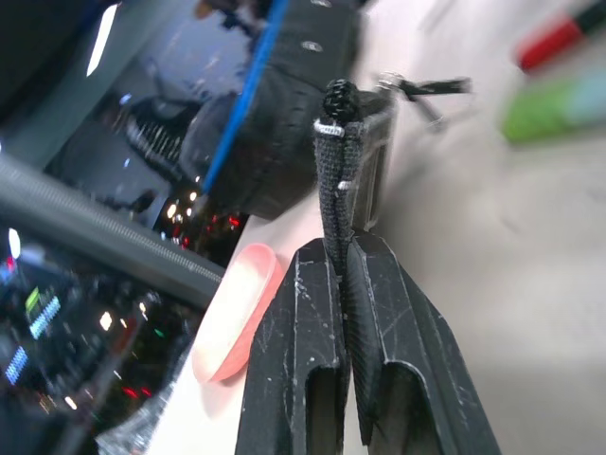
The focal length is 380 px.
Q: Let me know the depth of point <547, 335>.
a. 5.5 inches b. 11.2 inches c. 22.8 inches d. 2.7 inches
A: a
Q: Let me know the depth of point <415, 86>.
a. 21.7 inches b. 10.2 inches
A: b
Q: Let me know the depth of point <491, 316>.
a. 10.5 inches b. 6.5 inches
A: b
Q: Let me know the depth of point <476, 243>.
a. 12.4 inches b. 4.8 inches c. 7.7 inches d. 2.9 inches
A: c
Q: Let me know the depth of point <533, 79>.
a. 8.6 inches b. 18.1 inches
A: a
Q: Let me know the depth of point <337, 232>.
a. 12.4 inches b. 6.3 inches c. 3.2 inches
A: c
